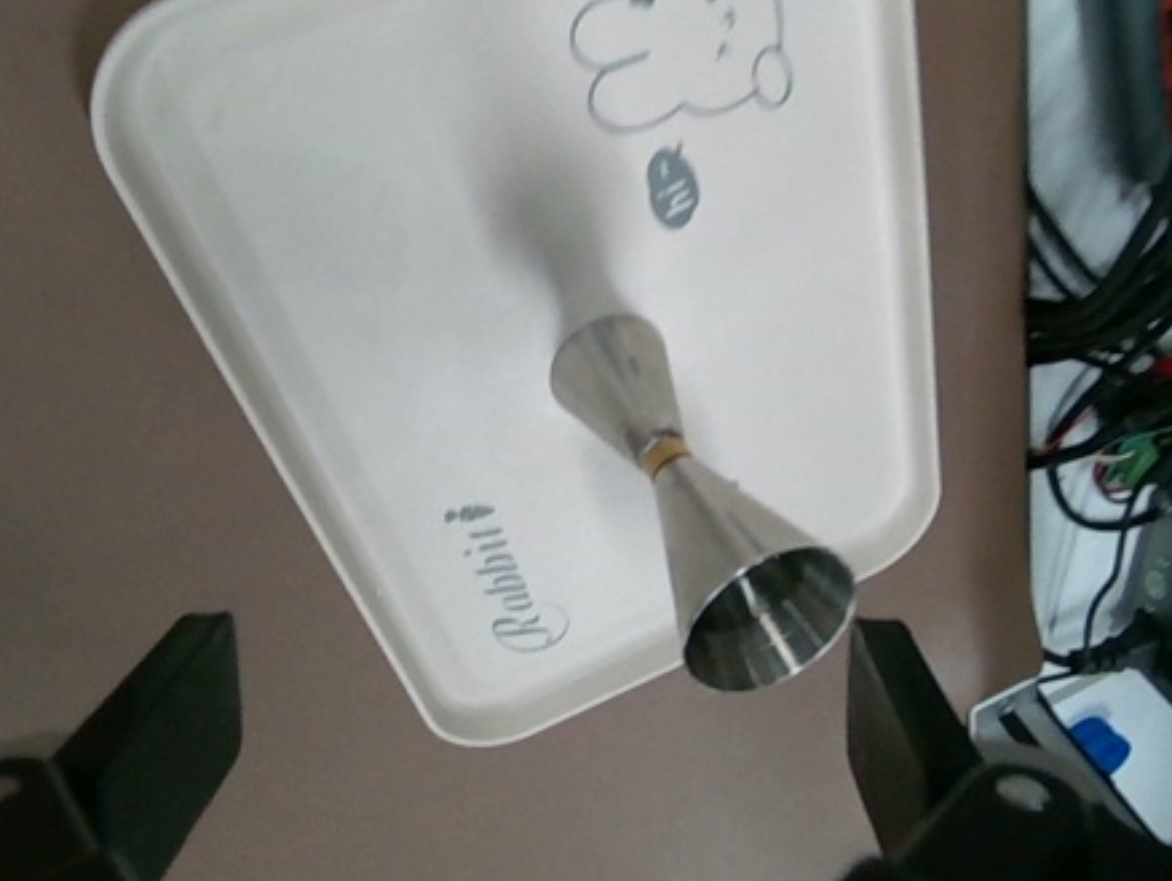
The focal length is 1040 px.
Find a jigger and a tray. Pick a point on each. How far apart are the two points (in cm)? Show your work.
Jigger: at (694, 518), depth ≈ 26.2 cm
Tray: at (335, 170), depth ≈ 27.9 cm
Offset in the image plane ≈ 13.1 cm
Depth offset = 27.9 − 26.2 = 1.7 cm
Straight-line distance = √(offset in the image plane² + depth offset²) = √(13.1² + 1.7²) = 13.2 cm
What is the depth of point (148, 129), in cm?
25.6
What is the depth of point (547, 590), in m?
0.387
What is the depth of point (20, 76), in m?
0.243
